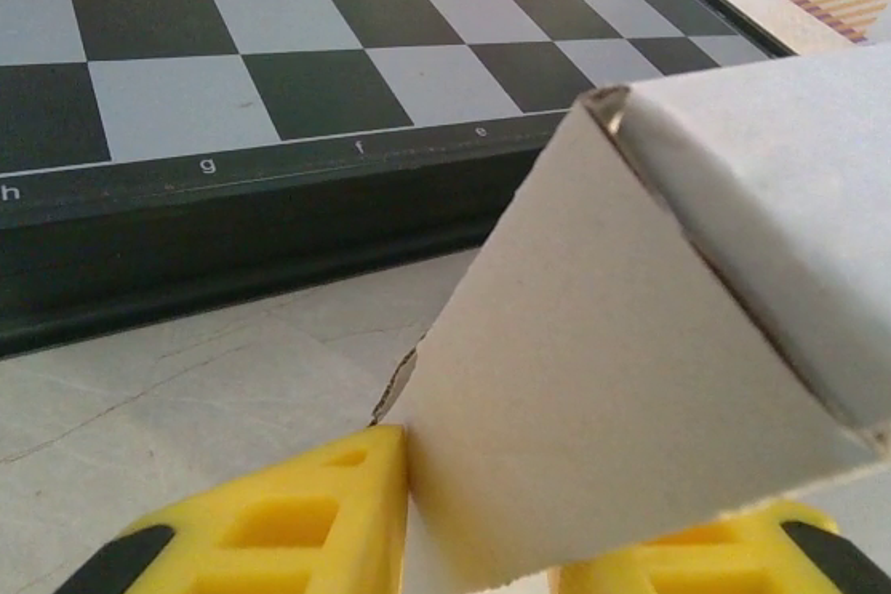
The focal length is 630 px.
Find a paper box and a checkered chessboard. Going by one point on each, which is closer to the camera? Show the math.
Paper box: pixel (731, 276), depth: about 4.1 cm
Checkered chessboard: pixel (149, 21), depth: about 18.3 cm
Depths: 4.1 < 18.3
Closer to the camera: paper box
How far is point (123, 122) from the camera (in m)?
0.152
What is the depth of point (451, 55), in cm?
21.7
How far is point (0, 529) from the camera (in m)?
0.123
